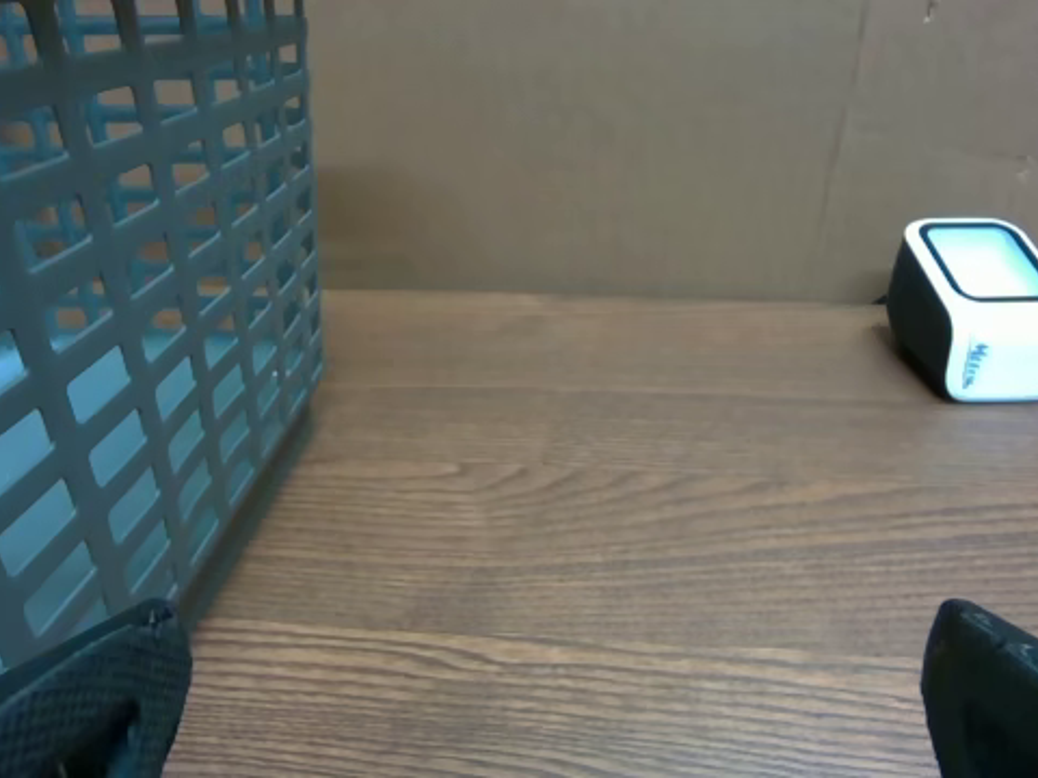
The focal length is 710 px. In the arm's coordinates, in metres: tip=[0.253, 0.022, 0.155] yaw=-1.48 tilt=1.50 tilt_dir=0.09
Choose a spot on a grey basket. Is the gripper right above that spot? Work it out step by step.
Grey basket: pixel (89, 327)
Going straight down, the gripper lands: below the picture
Offset right in the picture ≈ -0.128 m
Offset up in the picture ≈ 0.114 m
Picture right, in the arm's axes = (cos(yaw), sin(yaw)) = (cos(-1.48), sin(-1.48)) = (0.091, -0.996)
Picture up, in the arm's axes = (-sin(yaw), cos(yaw)) = (0.996, 0.091)
Move = offset right × picture right + offset up × picture up = -0.128 × (0.091, -0.996) + 0.114 × (0.996, 0.091) = (0.102, 0.138) m
New position = tip + move = (0.253, 0.022) + (0.102, 0.138) = (0.355, 0.160) m
Distance to move = √(0.102² + 0.138²) = 0.172 m
Lined up (within 0.02 m)? 0.172 ≥ 0.02, so no
